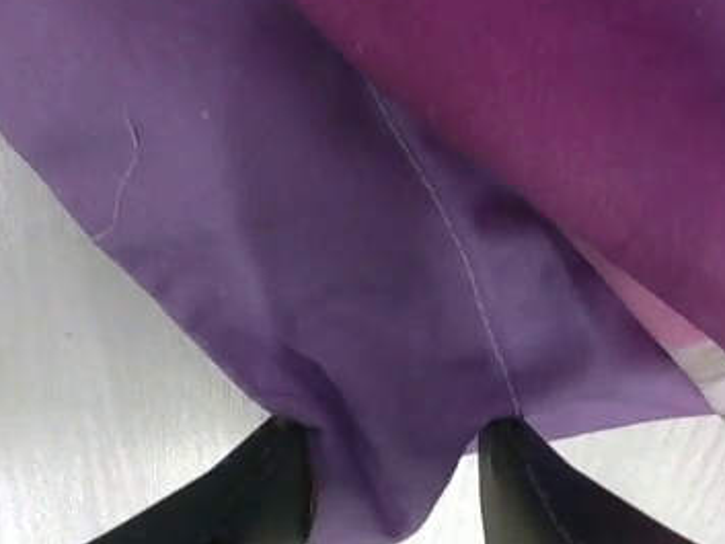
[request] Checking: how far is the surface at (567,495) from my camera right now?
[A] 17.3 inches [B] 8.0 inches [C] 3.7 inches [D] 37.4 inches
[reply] [C]
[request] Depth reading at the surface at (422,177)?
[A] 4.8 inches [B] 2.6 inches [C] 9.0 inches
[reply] [A]
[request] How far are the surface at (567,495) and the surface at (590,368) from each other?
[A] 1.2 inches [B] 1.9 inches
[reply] [B]
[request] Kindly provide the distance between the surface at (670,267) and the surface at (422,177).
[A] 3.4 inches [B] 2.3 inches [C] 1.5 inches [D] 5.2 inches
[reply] [C]
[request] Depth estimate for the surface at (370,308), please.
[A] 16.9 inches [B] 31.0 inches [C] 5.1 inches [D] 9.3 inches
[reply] [C]
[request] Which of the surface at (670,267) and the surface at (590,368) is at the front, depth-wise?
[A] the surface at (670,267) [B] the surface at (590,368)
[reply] [A]
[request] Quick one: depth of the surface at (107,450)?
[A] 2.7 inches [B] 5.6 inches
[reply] [B]
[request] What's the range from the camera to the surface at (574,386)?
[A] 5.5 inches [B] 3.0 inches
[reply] [A]
